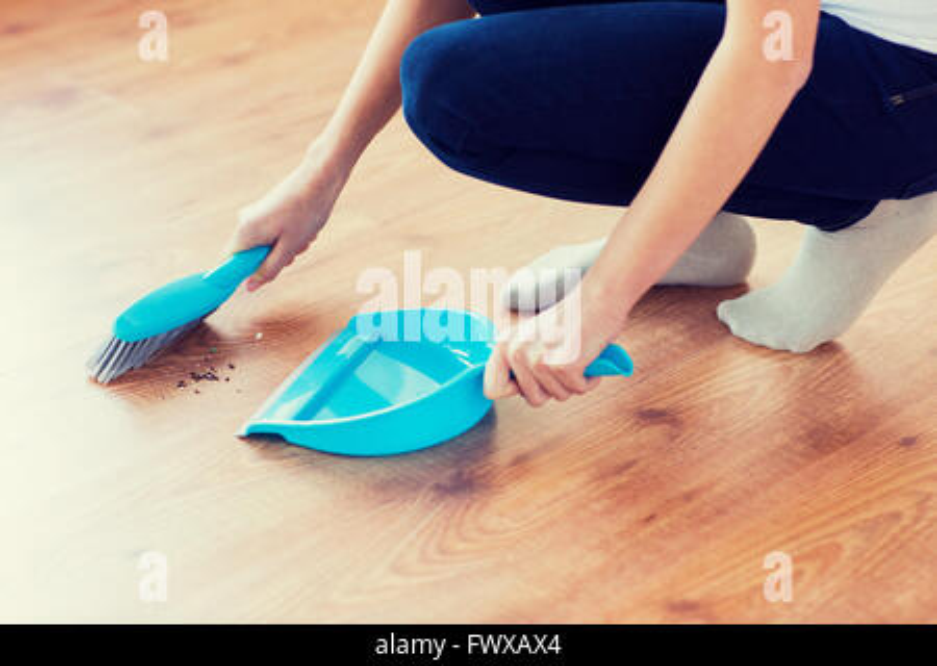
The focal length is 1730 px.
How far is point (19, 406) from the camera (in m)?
1.368
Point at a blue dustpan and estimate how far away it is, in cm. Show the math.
Position in the image: (394, 386)
Edge pixels: (244, 427), (619, 348)
Apparent size = sqrt((619 - 244)**2 + (427 - 348)**2) = 383 px
True size ~ 29.9 cm
Depth = focal length * true size / apparent size = 1730 * 29.9 / 383 = 135.1 cm
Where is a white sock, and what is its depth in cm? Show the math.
Position in the image: (690, 269)
Edge pixels: (504, 288), (754, 246)
Apparent size = sqrt((754 - 504)**2 + (288 - 246)**2) = 254 px
True size ~ 21.5 cm
Depth = focal length * true size / apparent size = 1730 * 21.5 / 254 = 146.4 cm
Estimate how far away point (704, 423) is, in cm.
133.7
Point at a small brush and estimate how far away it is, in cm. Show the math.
Position in the image: (169, 315)
Edge pixels: (88, 373), (269, 248)
Apparent size = sqrt((269 - 88)**2 + (373 - 248)**2) = 220 px
True size ~ 17.7 cm
Depth = focal length * true size / apparent size = 1730 * 17.7 / 220 = 139.2 cm
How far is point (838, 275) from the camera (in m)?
1.374
